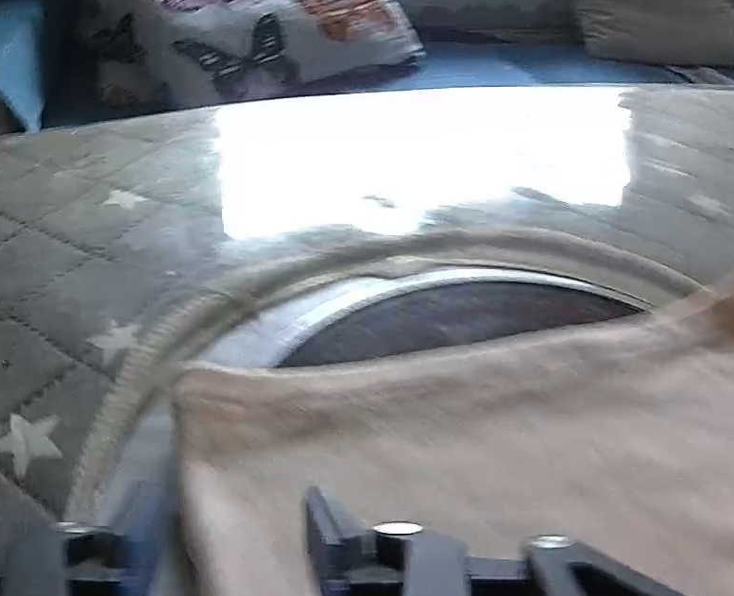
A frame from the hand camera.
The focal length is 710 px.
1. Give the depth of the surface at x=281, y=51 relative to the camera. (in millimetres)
The surface at x=281, y=51 sits about 1326 millimetres away.
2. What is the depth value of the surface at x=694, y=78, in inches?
That's 67 inches.
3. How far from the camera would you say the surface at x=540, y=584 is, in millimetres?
Around 87 millimetres.
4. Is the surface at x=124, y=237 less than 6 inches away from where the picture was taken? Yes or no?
no
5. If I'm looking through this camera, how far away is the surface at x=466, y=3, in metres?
The camera is 1.73 metres from the surface at x=466, y=3.
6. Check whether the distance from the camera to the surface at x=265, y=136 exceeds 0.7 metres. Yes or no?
no
